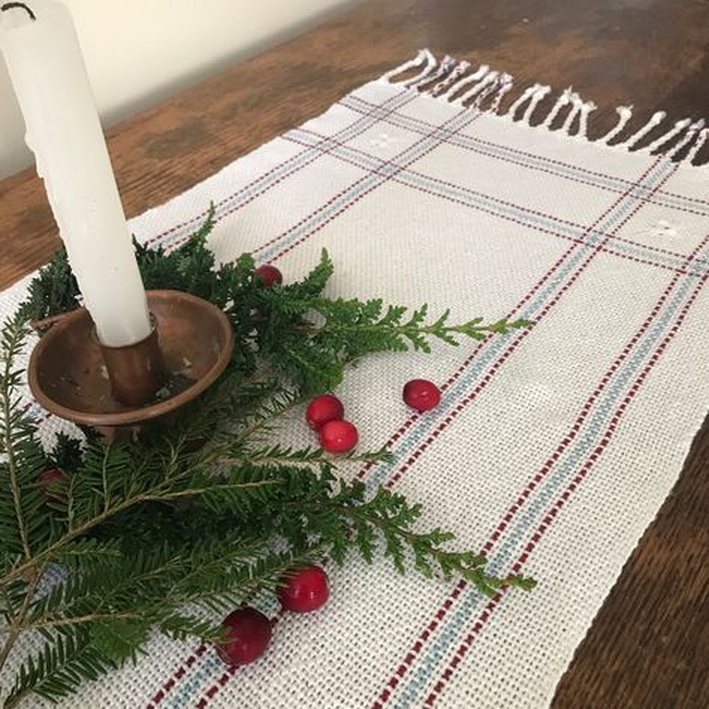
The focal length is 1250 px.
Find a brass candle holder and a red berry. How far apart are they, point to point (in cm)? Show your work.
Brass candle holder: pixel (130, 367), depth ≈ 47.7 cm
Red berry: pixel (244, 636), depth ≈ 44.9 cm
Difference across the image ≈ 10.7 cm
Depth difference = 47.7 - 44.9 = 2.8 cm
Straight-line distance = √(difference across the image² + depth difference²) = √(10.7² + 2.8²) = 11.1 cm
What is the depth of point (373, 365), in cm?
56.9
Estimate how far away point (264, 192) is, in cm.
71.1
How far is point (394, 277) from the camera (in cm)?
63.3
